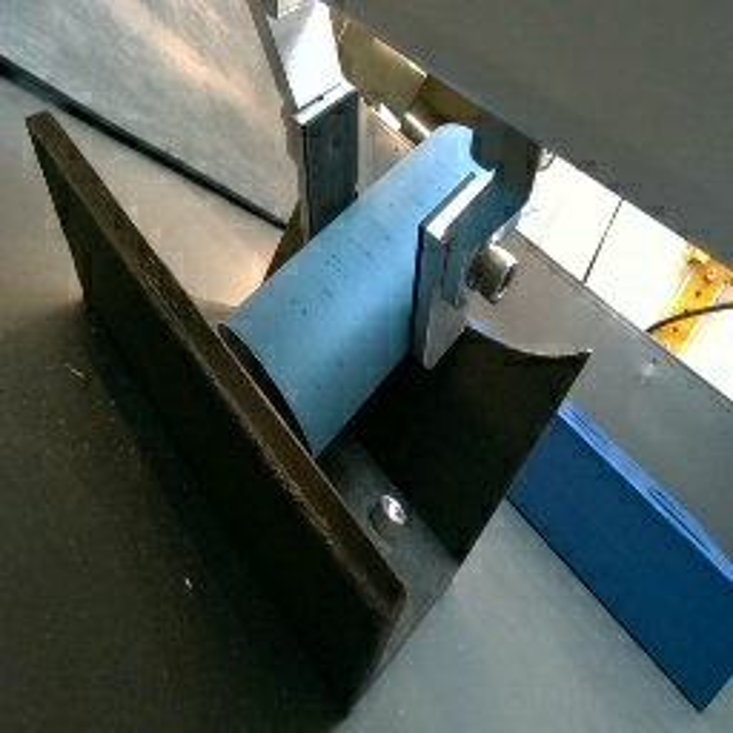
* **farthest of pixel (393, 648) and pixel (568, 628):** pixel (568, 628)
* **distance from pixel (393, 648) to pixel (350, 130):** 108 mm
* **front-most of pixel (430, 365), pixel (167, 539):** pixel (167, 539)
* **viewer distance to pixel (27, 84):** 244 mm
* **pixel (393, 241) observed depth:** 132 mm
* **real distance pixel (430, 365) to pixel (27, 84):** 259 mm
* **direct distance pixel (167, 539)–pixel (568, 628):** 175 mm
* **pixel (350, 130) camera distance:** 135 mm
